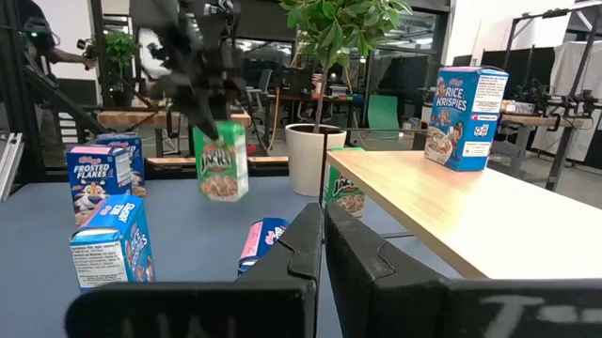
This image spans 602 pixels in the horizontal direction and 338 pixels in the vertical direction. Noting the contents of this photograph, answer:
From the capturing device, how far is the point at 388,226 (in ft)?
1.806

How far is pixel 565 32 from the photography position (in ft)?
12.869

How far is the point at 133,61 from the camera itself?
181.9 cm

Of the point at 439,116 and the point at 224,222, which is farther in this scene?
the point at 224,222

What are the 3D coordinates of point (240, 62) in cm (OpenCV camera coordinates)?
(-9.5, -17.1, 48.5)

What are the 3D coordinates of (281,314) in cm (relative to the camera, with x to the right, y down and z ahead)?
(-0.2, 1.7, 3.6)

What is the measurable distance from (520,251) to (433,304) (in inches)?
8.41

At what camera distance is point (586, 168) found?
4162 mm

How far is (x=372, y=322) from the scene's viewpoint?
0.058 metres

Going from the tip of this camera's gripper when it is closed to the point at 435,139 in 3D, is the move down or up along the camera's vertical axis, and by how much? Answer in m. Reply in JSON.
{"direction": "up", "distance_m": 0.061}

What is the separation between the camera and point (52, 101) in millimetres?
629

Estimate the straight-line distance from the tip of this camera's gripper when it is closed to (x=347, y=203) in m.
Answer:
0.460

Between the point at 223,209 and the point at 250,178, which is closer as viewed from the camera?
the point at 223,209

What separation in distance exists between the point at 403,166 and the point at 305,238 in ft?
1.083

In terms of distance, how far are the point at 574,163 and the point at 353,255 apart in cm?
560.1

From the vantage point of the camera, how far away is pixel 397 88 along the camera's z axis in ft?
16.426

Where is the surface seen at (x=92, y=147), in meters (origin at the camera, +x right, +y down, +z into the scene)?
(-0.316, -0.035, 0.465)

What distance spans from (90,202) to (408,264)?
1.782ft

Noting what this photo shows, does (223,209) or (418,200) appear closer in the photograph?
(418,200)

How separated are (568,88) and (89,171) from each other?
4585mm

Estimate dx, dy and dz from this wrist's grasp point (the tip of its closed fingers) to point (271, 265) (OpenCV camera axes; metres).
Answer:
(-0.017, 0.001, -0.044)

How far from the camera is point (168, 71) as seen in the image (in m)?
0.412

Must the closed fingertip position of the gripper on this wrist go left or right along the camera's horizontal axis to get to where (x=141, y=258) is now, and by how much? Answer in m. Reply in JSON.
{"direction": "left", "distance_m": 0.163}

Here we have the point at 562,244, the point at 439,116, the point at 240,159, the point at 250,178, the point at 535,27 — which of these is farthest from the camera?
the point at 535,27

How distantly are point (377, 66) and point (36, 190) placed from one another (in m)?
4.924

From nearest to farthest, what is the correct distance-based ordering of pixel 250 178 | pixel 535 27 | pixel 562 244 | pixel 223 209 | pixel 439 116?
pixel 562 244, pixel 439 116, pixel 223 209, pixel 250 178, pixel 535 27

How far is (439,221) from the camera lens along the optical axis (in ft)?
0.791
